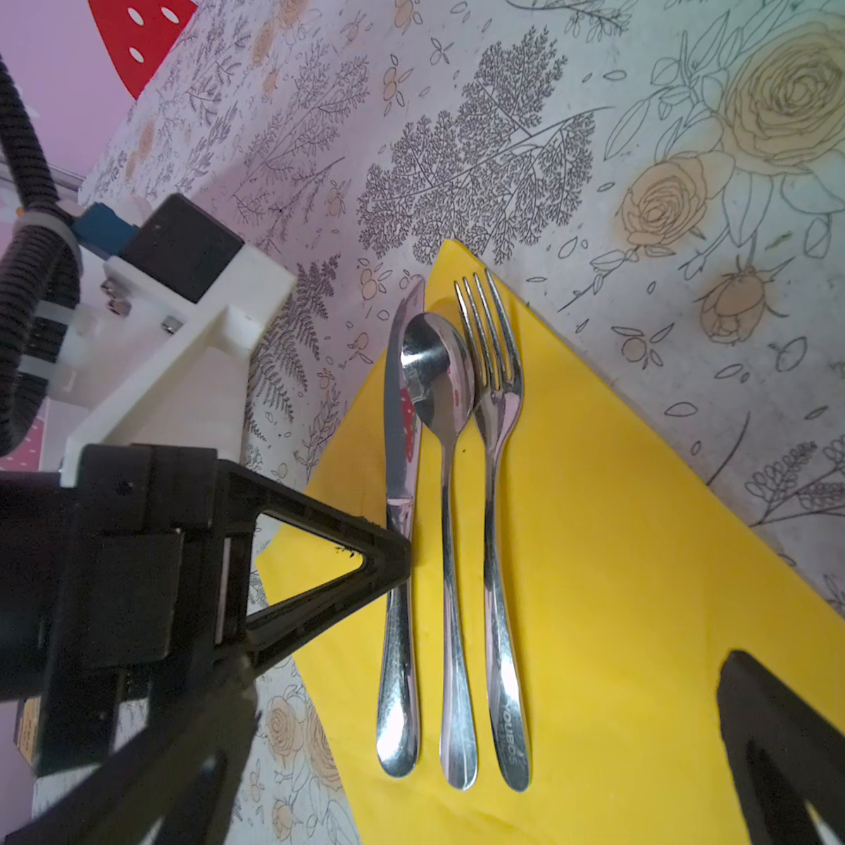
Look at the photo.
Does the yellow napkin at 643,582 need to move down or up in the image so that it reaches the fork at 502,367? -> up
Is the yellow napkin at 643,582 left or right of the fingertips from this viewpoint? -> right
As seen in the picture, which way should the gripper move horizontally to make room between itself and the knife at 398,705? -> right
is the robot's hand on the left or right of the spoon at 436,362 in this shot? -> right
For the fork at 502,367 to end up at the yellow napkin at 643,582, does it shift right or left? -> right
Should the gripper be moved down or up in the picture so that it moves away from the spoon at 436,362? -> down
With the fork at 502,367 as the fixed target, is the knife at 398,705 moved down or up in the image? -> up
